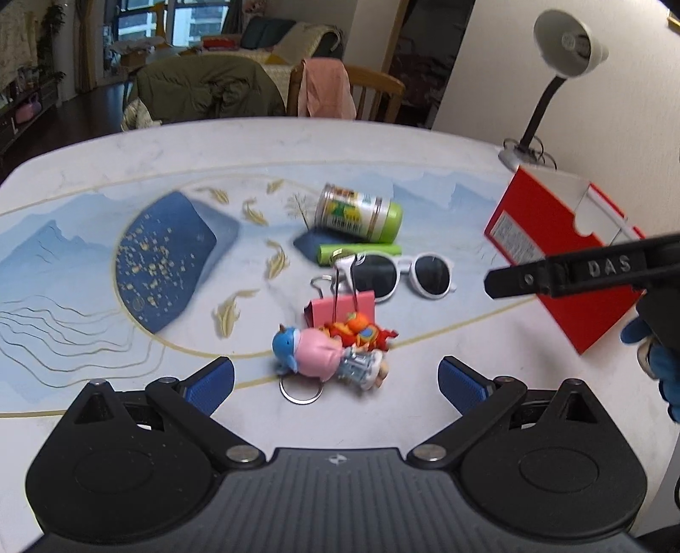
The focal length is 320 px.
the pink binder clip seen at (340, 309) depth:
0.23 metres
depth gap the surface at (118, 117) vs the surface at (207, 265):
1.85 metres
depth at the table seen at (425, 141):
0.59 metres
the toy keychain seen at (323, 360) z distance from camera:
0.19 metres
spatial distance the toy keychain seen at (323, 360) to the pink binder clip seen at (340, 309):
0.05 metres
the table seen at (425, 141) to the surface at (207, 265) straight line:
0.52 metres
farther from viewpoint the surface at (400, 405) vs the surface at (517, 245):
the surface at (517, 245)
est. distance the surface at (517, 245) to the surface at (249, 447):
0.38 metres
